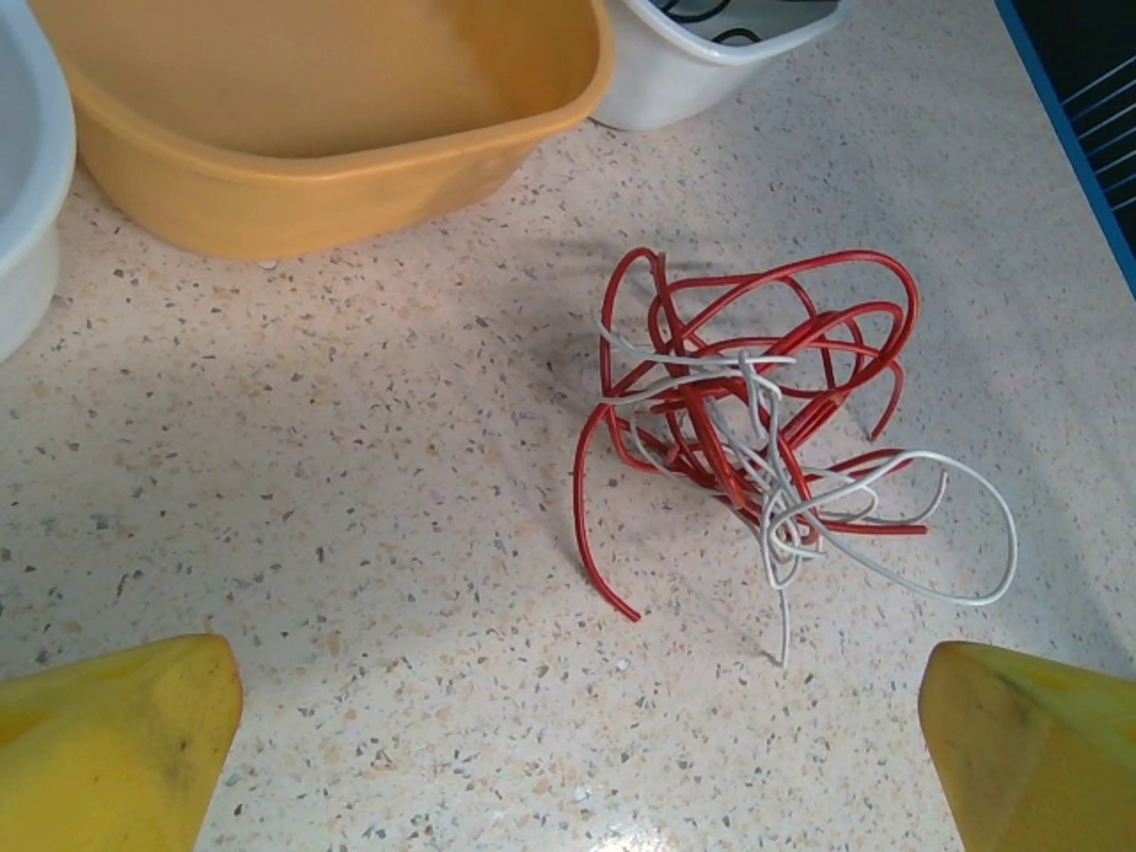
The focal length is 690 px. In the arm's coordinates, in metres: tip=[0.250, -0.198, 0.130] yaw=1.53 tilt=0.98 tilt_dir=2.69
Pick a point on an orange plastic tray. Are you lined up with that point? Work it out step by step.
Orange plastic tray: at (254, 128)
Spot straight below the gripper: (360, 691)
Offset right in the image ≈ -0.056 m
Offset up in the image ≈ 0.168 m
Image right, in the arm's axes = (cos(yaw), sin(yaw)) = (cos(1.53), sin(1.53)) = (0.041, 0.999)
Image up, in the arm's axes = (-sin(yaw), cos(yaw)) = (-0.999, 0.041)
Move = offset right × image right + offset up × image up = -0.056 × (0.041, 0.999) + 0.168 × (-0.999, 0.041) = (-0.170, -0.049) m
New position = tip + move = (0.250, -0.198) + (-0.170, -0.049) = (0.080, -0.247) m
Distance to move = √((-0.170)² + (-0.049)²) = 0.177 m
Lined up (within 0.02 m)? 0.177 ≥ 0.02, so no
